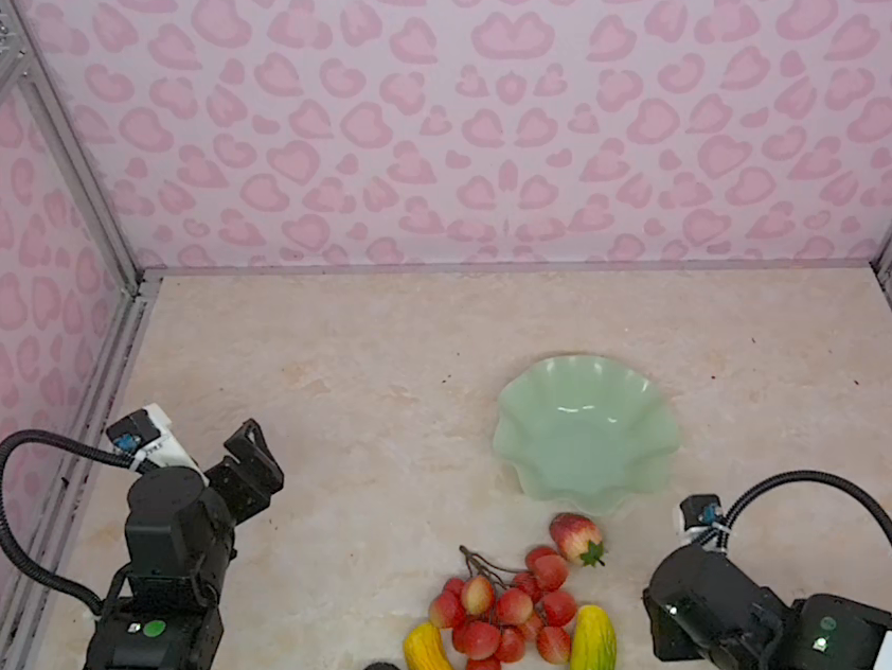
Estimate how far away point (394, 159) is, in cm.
112.1
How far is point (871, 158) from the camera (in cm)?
112.8
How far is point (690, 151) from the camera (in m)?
1.113
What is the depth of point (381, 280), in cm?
123.1
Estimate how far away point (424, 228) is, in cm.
121.1
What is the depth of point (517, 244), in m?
1.240
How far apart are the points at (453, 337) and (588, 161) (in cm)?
31.7
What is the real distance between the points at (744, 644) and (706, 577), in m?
0.056
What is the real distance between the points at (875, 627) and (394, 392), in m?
0.666
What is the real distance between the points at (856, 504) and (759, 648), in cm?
14.9
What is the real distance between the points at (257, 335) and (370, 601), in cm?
45.4
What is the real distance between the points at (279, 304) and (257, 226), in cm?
12.4
